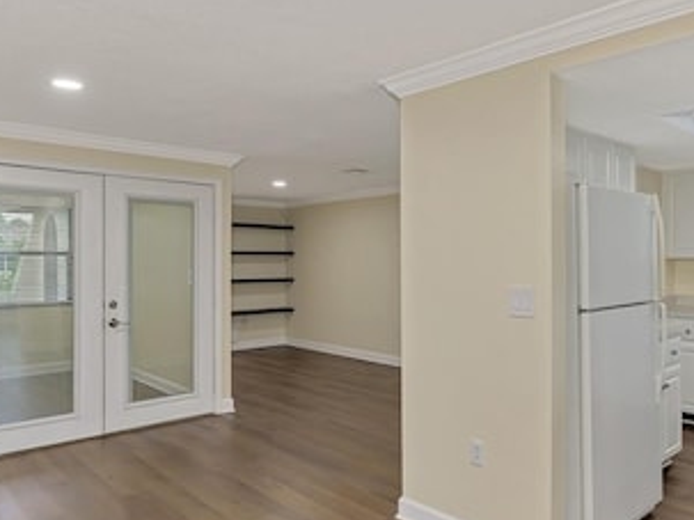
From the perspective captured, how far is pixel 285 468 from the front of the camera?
400 centimetres

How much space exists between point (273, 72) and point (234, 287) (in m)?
6.22

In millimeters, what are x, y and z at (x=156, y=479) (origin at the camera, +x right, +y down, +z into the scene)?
(-1193, 1406, 3823)

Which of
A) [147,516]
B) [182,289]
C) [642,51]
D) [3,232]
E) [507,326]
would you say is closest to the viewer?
[642,51]

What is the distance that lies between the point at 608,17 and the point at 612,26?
47 millimetres

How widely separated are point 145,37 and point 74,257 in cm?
253

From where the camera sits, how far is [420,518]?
3.06 m

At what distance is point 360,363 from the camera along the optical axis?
791cm

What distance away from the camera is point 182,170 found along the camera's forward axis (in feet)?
16.9

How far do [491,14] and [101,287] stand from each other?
145 inches

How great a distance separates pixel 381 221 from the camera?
7937 mm

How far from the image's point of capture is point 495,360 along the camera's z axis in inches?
108

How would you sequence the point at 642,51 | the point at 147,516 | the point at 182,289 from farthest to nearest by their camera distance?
the point at 182,289 → the point at 147,516 → the point at 642,51

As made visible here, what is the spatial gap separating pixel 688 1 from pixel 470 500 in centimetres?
236

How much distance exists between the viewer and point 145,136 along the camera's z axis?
4619 millimetres

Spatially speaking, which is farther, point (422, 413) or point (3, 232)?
point (3, 232)

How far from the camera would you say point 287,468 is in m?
4.00

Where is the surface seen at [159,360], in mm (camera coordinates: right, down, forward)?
(-1577, 862, 5106)

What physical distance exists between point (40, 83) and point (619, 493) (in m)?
3.74

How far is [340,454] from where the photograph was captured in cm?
428

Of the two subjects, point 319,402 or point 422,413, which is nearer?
point 422,413

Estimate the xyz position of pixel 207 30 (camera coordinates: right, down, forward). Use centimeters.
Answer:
(-57, -96, 248)

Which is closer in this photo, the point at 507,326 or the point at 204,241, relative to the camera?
the point at 507,326
